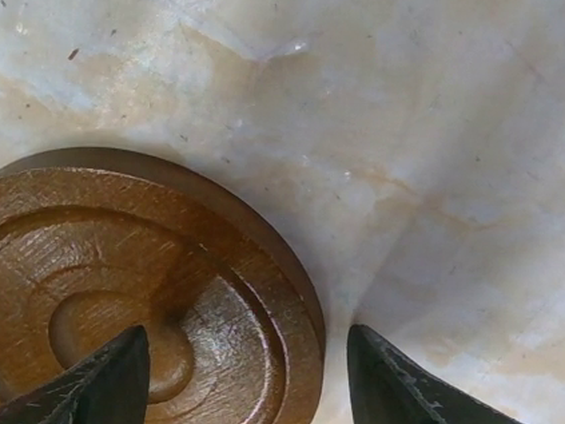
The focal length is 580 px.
Prompt: please estimate depth for the spot at pixel column 31, row 28
Response: The spot at pixel column 31, row 28 lies at roughly 0.123 m from the camera.

Prompt: What's the as-the-crow-flies distance from the spot at pixel column 366, row 212 to the spot at pixel column 72, row 72?
Response: The spot at pixel column 72, row 72 lies at a distance from the spot at pixel column 366, row 212 of about 0.071 m.

Prompt: How much distance separates the camera from the spot at pixel column 175, row 209?
Response: Looking through the camera, the spot at pixel column 175, row 209 is about 0.130 m away.

Prompt: How long would a straight line from the spot at pixel column 31, row 28 to the spot at pixel column 406, row 173 be?
Response: Going straight from the spot at pixel column 31, row 28 to the spot at pixel column 406, row 173 covers 0.085 m.

Prompt: How far is the spot at pixel column 426, row 193 from the spot at pixel column 175, row 209?
Response: The distance separating the spot at pixel column 426, row 193 and the spot at pixel column 175, row 209 is roughly 0.056 m.

Prompt: Is the spot at pixel column 426, row 193 more than 0.2 m from where the picture was taken?
Response: No

